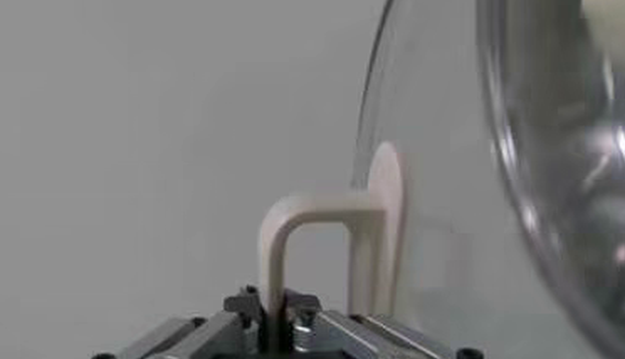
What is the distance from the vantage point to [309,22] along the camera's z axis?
0.505 metres

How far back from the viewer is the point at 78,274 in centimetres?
54.0

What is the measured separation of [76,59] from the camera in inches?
19.43

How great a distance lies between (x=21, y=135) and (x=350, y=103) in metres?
0.319

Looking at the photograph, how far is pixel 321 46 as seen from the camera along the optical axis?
0.510 m

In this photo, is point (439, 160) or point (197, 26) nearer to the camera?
point (197, 26)

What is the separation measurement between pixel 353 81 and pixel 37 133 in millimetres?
307

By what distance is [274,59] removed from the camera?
509 mm

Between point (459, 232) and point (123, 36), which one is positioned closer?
point (123, 36)

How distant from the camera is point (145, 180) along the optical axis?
0.524 metres

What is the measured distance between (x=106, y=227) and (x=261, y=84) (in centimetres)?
20.9

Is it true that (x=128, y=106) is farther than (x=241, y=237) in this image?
No

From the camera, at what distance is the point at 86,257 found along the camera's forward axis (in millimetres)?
537

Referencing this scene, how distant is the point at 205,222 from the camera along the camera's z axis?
0.538 m

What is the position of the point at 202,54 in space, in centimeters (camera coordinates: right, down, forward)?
(-10.3, -11.6, 50.2)

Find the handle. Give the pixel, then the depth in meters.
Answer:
(321, 247), 0.553 meters

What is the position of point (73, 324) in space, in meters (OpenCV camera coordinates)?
(-0.251, 0.152, 0.552)

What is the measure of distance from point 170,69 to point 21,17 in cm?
14.8
